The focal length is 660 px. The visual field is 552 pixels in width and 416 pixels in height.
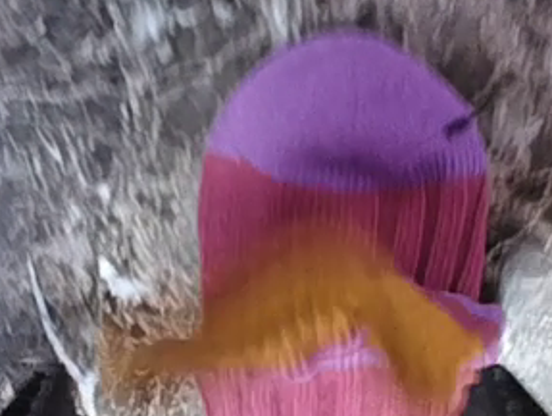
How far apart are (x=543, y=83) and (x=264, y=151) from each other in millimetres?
71

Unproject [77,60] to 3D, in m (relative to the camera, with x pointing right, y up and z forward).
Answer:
(-0.059, 0.044, 0.188)

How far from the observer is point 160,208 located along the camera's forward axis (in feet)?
0.621

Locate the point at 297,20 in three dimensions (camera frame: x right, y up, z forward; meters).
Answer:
(0.005, 0.048, 0.164)

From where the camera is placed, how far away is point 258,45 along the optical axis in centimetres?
16.9

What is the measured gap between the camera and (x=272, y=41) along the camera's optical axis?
167 mm

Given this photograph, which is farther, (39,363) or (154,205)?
(39,363)

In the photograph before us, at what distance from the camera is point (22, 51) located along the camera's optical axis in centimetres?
19.4

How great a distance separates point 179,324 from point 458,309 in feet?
0.281

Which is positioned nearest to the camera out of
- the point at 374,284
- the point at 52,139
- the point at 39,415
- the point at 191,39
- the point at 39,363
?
the point at 39,415

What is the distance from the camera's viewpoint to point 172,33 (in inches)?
6.92

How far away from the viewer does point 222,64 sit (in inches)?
6.82

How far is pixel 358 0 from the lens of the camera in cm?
15.7

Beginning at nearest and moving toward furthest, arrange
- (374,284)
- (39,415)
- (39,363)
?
1. (39,415)
2. (374,284)
3. (39,363)

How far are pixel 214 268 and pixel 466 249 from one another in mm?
69

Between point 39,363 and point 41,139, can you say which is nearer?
point 41,139

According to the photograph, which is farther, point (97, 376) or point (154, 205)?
point (97, 376)

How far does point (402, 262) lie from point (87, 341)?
112mm

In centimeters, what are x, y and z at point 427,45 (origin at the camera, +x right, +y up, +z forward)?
(3.7, 3.9, 15.4)

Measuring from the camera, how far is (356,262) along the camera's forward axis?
15.3 centimetres

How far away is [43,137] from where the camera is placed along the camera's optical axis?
199 millimetres

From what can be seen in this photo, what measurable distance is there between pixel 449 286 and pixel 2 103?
0.149m

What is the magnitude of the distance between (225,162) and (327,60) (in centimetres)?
3.8
